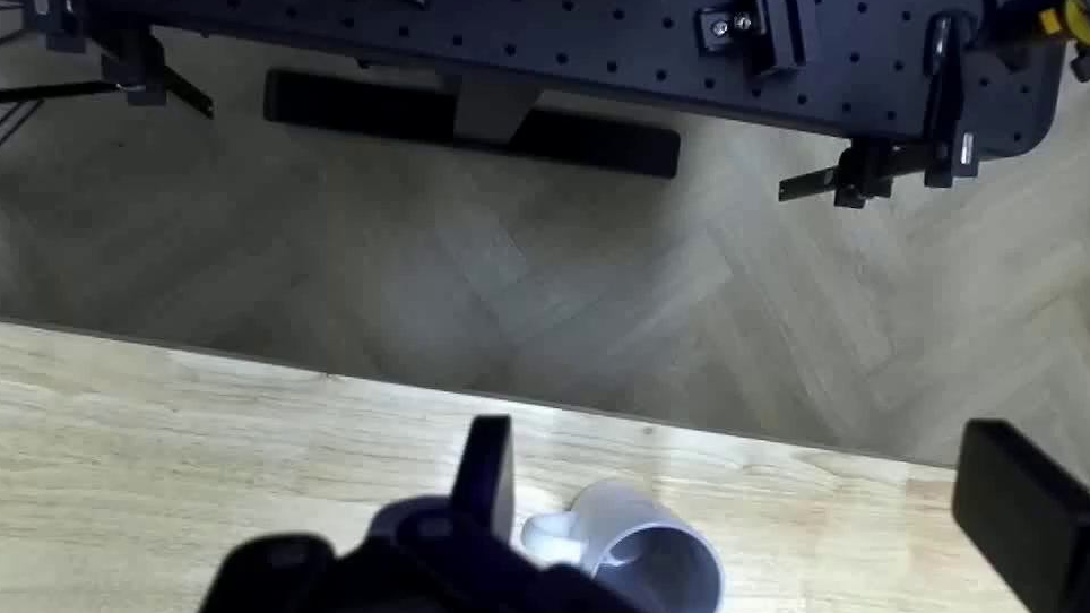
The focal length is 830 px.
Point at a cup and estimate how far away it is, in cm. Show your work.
Location: (638, 557)
Edge pixels: (560, 511), (722, 591)
Size in the image = √((722 − 560)² + (591 − 511)²) = 181 px
Physical size ≈ 12.1 cm
Depth = focal length × physical size / size in the image = 830 × 12.1 / 181 = 55.5 cm
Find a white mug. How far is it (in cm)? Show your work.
Location: (626, 509)
Edge pixels: (562, 511), (724, 592)
Size in the image = √((724 − 562)² + (592 − 511)²) = 181 px
Physical size ≈ 12.1 cm
Depth = focal length × physical size / size in the image = 830 × 12.1 / 181 = 55.5 cm
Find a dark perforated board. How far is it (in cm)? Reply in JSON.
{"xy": [580, 23], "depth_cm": 51.1}
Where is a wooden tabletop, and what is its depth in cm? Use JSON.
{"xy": [81, 483], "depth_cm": 54.7}
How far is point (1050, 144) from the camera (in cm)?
140.0
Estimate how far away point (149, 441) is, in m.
0.551
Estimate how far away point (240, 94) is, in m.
1.170
